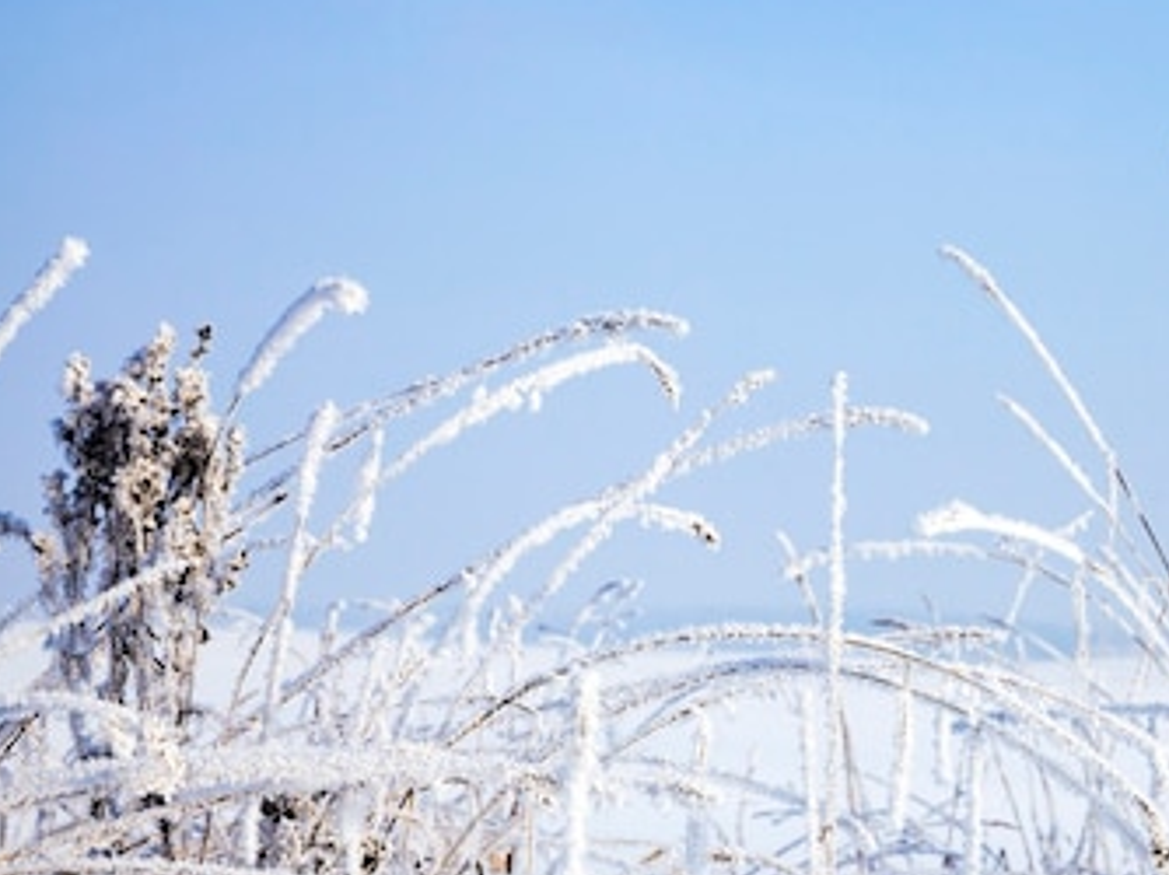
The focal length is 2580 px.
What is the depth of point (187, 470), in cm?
150.8
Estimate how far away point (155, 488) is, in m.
1.486
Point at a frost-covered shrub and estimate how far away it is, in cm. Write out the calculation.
Pixel: (138, 533)
Opposite edges: (106, 754), (162, 327)
Size in the image = sqrt((162 - 106)^2 + (754 - 327)^2) = 431 px
Real size ≈ 25.0 cm
Depth = focal length * real size / size in the image = 2580 * 25.0 / 431 = 149.7 cm
